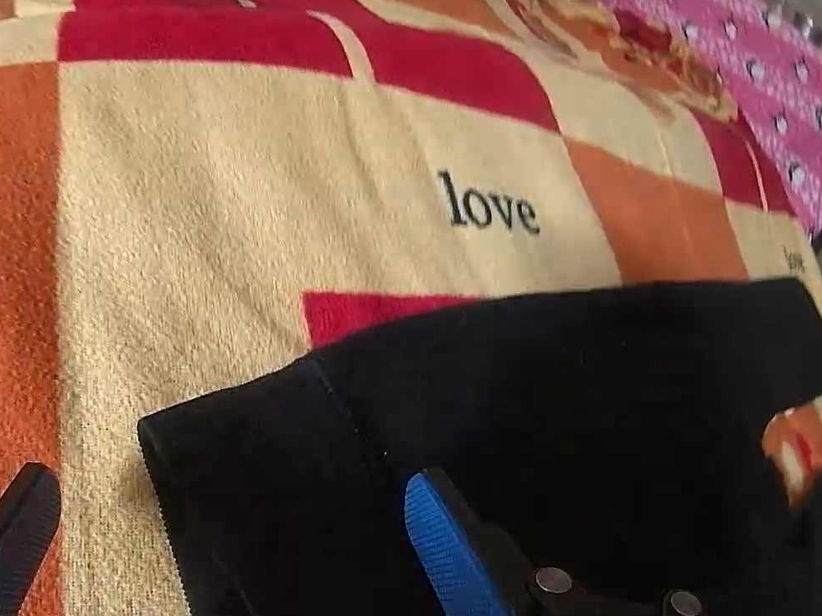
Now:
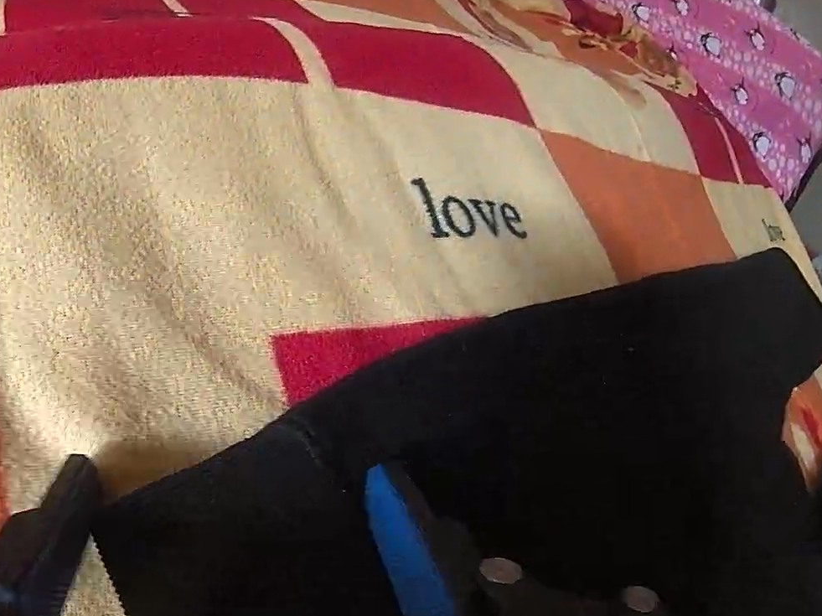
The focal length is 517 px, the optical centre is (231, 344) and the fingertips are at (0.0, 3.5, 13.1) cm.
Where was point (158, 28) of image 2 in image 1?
[222, 18]
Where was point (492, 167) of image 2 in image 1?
[515, 167]
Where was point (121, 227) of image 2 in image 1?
[181, 190]
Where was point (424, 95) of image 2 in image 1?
[457, 97]
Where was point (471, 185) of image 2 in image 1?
[492, 182]
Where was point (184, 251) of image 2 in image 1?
[234, 215]
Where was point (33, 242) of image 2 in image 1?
[104, 196]
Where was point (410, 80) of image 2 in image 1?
[446, 82]
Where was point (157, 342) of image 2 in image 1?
[205, 288]
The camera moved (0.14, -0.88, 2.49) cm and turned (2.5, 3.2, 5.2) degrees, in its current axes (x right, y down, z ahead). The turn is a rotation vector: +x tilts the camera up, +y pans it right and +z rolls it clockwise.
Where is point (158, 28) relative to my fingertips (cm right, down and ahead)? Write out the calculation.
Same point in image 1: (222, 18)
Lens distortion: too large to triangulate
Estimated depth ≈ 18.5 cm
Right of the camera ≈ -3.0 cm
Down from the camera ≈ -13.2 cm
Offset = (right, down, depth) - fingertips = (-3.0, -13.2, 18.5) - (0.0, 3.5, 13.1) = (-3.0, -16.7, 5.4) cm
Between the fingers? no
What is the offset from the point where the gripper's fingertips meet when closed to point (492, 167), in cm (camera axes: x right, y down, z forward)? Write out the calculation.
Same point in image 1: (515, 167)
Lens distortion: too large to triangulate
Estimated depth ≈ 19.7 cm
Right of the camera ≈ 11.5 cm
Down from the camera ≈ -7.8 cm
Offset = (right, down, depth) - fingertips = (11.5, -7.8, 19.7) - (0.0, 3.5, 13.1) = (11.5, -11.3, 6.6) cm
Between the fingers? no
